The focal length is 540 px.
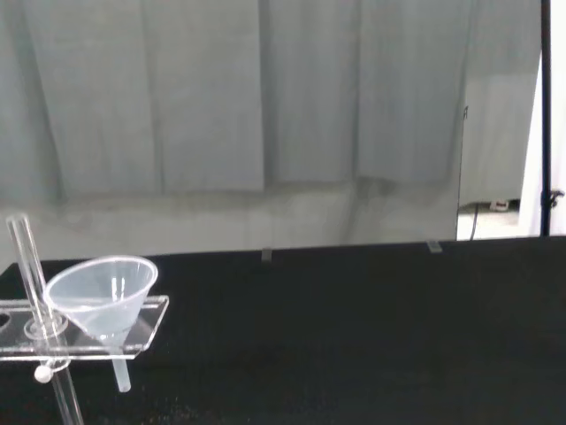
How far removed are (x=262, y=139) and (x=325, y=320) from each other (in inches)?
22.99

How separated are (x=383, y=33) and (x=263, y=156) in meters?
0.378

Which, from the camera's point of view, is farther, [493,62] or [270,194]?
[493,62]

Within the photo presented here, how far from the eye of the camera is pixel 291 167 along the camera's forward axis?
129.4cm

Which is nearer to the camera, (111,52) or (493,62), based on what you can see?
(111,52)

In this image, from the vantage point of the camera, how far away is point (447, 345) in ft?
2.346

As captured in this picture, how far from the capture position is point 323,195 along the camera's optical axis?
1.337m

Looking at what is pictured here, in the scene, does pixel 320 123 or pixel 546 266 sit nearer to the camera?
pixel 546 266

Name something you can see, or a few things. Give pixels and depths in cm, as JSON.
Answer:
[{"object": "funnel", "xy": [102, 294], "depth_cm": 48.3}]

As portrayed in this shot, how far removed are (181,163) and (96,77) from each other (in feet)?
0.852

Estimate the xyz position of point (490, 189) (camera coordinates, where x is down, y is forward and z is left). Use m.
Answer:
(-0.099, 2.262, -0.853)

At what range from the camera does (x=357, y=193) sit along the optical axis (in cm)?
133.3

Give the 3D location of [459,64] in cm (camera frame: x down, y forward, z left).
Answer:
(-32.6, 118.5, -37.9)

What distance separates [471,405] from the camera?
61.3 centimetres

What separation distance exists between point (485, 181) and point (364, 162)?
1.137 meters

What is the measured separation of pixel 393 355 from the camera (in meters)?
0.701

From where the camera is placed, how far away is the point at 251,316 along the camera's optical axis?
79.8 centimetres

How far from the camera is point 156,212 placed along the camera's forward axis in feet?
4.449
